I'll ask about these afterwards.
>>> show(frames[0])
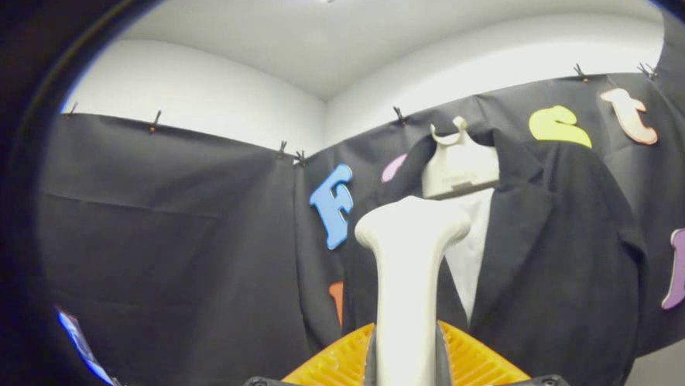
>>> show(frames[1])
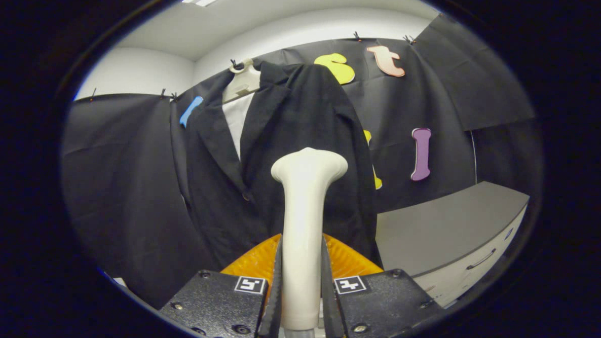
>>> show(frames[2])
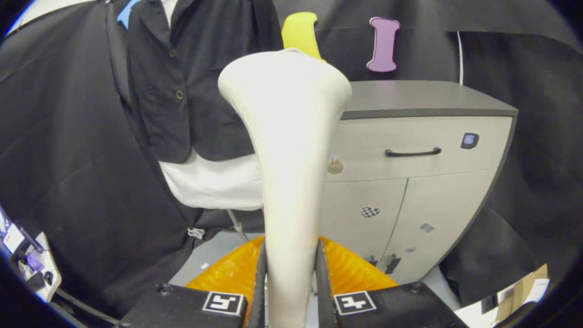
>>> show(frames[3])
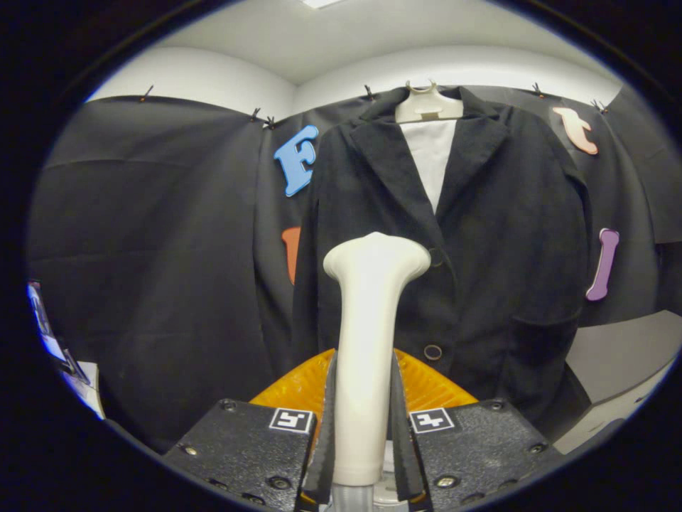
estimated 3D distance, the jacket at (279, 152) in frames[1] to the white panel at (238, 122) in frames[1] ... 0.119 m
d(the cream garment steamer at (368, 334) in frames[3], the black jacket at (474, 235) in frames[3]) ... 0.193 m
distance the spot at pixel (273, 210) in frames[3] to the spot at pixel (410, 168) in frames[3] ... 0.780 m
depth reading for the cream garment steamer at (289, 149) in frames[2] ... 0.115 m
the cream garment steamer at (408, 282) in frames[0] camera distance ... 0.123 m
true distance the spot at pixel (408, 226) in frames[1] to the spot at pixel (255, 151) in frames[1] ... 0.422 m
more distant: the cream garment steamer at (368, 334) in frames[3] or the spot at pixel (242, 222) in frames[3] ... the spot at pixel (242, 222) in frames[3]
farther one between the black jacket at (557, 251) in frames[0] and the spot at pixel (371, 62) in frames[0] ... the spot at pixel (371, 62) in frames[0]
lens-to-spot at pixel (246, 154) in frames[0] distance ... 1.031 m
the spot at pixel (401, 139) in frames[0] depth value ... 0.986 m
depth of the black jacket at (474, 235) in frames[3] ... 0.230 m
